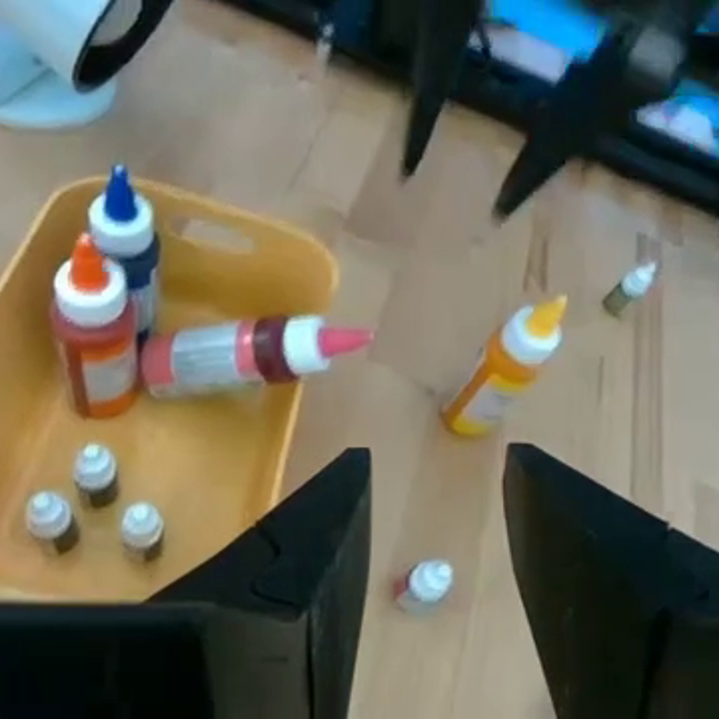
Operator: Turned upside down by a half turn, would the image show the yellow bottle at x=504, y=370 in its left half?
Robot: Yes
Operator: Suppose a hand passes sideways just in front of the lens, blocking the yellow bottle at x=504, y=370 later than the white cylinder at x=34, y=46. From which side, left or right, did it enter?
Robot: Left
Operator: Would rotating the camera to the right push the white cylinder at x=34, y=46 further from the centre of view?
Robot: Yes
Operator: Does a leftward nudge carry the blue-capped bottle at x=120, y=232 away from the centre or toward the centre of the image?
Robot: Away from the centre
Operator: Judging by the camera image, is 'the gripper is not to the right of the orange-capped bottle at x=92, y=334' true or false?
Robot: False
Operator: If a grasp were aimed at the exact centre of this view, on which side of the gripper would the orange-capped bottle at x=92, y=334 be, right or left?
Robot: Left
